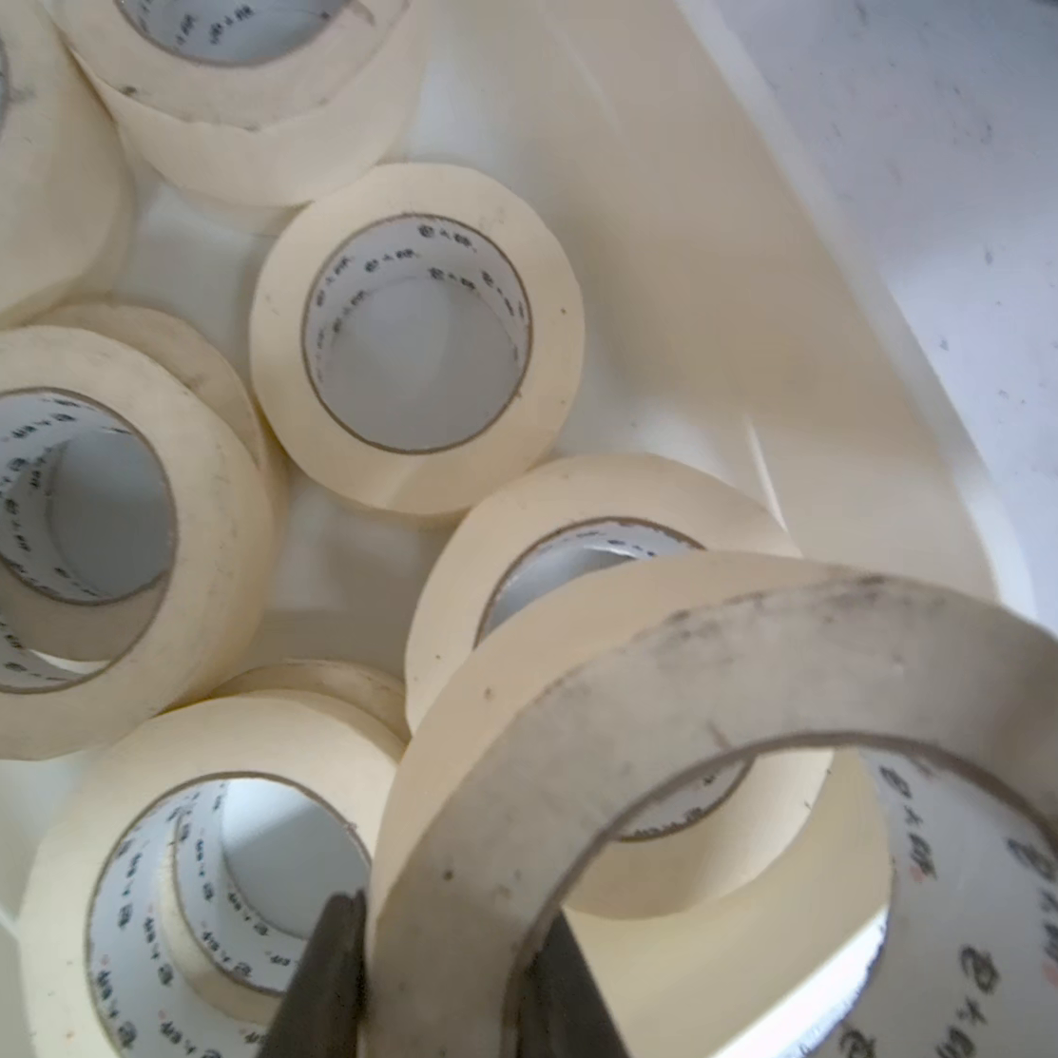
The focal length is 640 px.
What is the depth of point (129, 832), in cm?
16.9
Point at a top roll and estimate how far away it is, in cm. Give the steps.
Pixel: (259, 97)
Endpoints: (105, 103), (415, 103)
Size in the image = 415 - 105 = 310 px
Physical size ≈ 9.8 cm
Distance = focal length * physical size / size in the image = 640 * 9.8 / 310 = 20.2 cm
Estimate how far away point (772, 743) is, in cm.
6.9
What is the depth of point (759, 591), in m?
0.067
